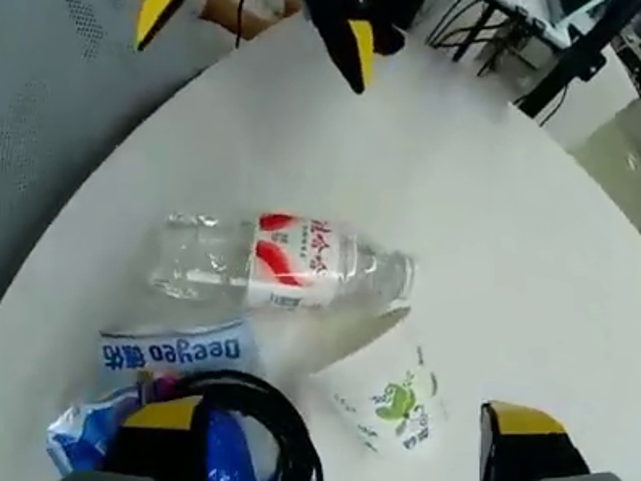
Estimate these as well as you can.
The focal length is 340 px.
- Give me the range from the camera to the bottle. Report lengths in mm. Tell me briefly.
- Depth: 179 mm.
- Measure the width of the bottle from the image. Report lengths in mm. Tell me briefly.
- 51 mm or so.
